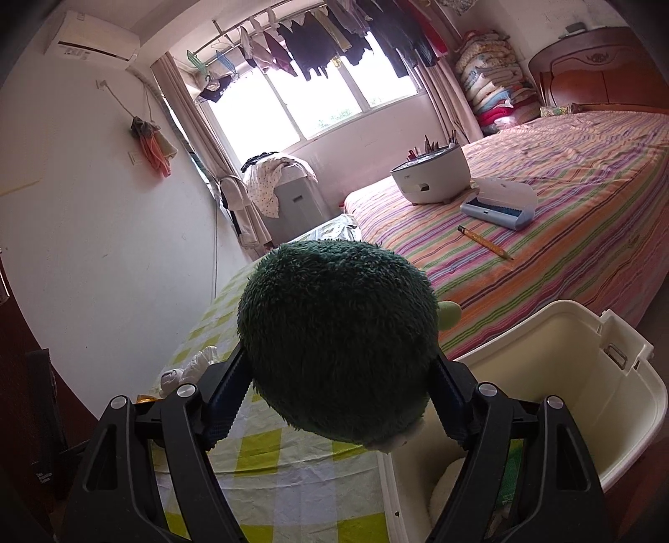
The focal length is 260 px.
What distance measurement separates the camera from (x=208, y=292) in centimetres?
118.3

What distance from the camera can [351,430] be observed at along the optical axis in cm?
8.9

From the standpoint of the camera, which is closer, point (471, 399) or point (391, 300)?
point (471, 399)

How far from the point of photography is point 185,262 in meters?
1.10

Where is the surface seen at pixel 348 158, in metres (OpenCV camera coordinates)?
(0.137, -1.214, 2.523)

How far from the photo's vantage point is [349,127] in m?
2.40

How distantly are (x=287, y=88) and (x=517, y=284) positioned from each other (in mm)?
2895

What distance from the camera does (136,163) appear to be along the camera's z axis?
3.003 feet

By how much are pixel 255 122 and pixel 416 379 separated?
2.94 meters

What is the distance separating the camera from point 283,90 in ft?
7.26

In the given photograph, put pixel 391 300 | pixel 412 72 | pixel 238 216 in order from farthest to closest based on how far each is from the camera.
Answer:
pixel 412 72, pixel 238 216, pixel 391 300

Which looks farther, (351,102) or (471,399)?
(351,102)

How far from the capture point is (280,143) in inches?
96.09

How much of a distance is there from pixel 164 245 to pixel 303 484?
46.00 inches

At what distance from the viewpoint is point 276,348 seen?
91 mm

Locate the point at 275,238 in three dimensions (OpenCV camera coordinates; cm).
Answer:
(-52.6, -30.8, 218.5)

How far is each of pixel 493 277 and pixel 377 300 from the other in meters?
0.26

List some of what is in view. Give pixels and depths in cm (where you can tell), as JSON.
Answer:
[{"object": "green plush toy", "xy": [339, 338], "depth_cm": 8.6}, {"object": "bin", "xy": [584, 375]}]
